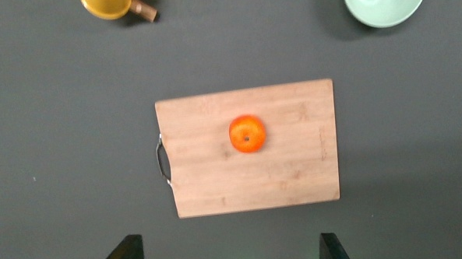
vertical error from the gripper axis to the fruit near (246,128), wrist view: up by 4.9 centimeters
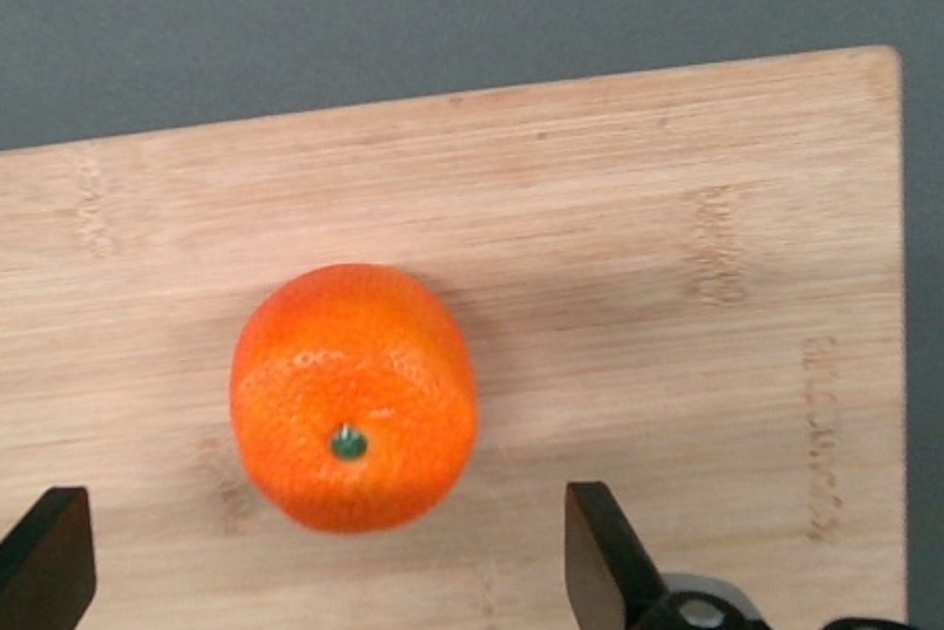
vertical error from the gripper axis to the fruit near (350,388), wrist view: up by 2.2 centimeters
